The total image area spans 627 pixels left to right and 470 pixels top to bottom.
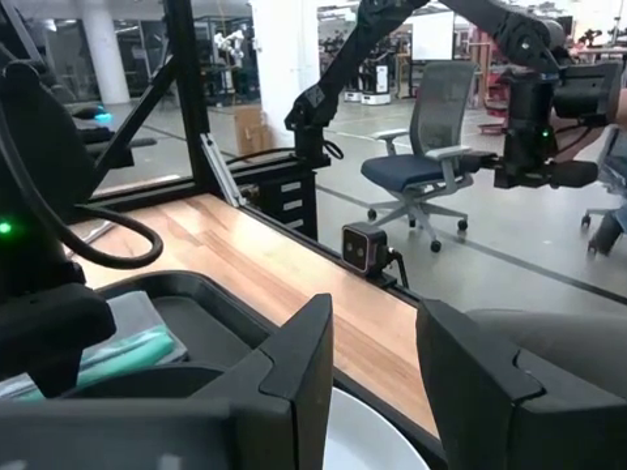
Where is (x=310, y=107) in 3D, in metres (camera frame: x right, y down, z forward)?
(-0.006, -0.280, 0.935)

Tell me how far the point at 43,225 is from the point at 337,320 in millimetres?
268

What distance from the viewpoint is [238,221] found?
0.703 m

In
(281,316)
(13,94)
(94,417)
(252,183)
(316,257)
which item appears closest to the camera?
(94,417)

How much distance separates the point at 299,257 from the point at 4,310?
1.177ft

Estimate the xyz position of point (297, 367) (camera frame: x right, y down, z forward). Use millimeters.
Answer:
(-3, 21, 68)

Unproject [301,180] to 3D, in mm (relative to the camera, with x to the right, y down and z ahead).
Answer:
(-28, -124, 981)

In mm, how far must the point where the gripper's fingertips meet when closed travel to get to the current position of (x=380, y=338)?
285

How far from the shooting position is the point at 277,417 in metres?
0.050

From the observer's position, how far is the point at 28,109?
194 mm

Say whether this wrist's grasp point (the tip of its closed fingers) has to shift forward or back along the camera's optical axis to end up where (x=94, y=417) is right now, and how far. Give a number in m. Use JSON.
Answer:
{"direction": "back", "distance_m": 0.073}

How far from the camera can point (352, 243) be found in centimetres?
47.8

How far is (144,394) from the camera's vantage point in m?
0.309

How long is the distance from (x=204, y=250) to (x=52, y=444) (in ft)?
1.913

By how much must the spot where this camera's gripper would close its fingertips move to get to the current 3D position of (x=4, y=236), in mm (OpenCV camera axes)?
(-172, -19, 112)

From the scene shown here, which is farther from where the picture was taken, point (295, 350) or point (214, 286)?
point (214, 286)

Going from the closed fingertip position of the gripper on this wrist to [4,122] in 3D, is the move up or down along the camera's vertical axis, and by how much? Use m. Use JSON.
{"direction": "up", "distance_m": 0.068}

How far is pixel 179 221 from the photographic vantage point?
725mm

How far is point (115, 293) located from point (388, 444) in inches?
13.43

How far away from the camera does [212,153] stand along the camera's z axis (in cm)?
83.3

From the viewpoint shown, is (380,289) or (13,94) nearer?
(13,94)

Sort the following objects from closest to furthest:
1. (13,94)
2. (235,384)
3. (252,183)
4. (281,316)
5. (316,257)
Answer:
(235,384)
(13,94)
(281,316)
(316,257)
(252,183)

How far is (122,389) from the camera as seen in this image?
310 millimetres

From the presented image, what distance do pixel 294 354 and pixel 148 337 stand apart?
324 millimetres

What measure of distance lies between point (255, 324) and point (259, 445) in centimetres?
34.7

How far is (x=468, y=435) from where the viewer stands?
72 millimetres
